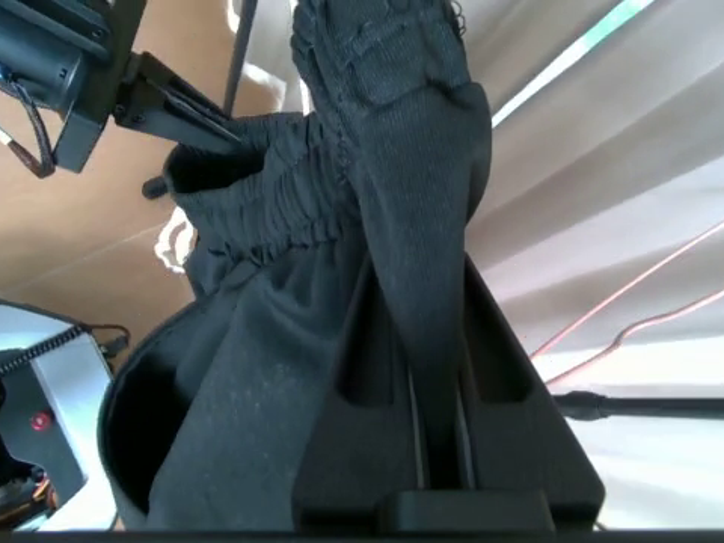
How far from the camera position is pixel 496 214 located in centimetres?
85.9

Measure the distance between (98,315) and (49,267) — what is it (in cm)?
14.4

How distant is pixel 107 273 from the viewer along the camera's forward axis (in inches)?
43.11

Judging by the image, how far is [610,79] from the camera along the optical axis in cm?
54.7

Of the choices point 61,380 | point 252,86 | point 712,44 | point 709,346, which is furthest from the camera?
point 252,86

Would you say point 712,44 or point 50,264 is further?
point 50,264

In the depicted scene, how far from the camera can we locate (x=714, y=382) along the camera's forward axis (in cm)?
59.4

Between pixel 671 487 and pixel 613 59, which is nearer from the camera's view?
pixel 613 59

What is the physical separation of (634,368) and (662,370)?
0.049 meters

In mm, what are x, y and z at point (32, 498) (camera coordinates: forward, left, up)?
(842, 566, -391)

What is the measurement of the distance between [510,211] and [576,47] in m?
0.304

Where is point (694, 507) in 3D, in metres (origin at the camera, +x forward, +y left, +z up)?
(0.730, -0.524, -0.371)

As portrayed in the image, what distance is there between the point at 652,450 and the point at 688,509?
0.350 ft

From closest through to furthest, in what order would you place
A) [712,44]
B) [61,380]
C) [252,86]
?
[712,44] → [61,380] → [252,86]

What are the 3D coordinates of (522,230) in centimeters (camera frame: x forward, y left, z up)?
(81.2, -27.4, 7.0)

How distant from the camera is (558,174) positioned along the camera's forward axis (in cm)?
68.5

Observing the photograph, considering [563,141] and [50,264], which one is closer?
[563,141]

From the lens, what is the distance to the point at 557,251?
0.760 metres

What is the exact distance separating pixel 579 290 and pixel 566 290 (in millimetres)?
31

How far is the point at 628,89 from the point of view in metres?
0.533

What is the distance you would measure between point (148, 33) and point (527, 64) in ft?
3.372

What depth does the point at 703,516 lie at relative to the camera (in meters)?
0.730

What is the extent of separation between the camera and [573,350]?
831 mm
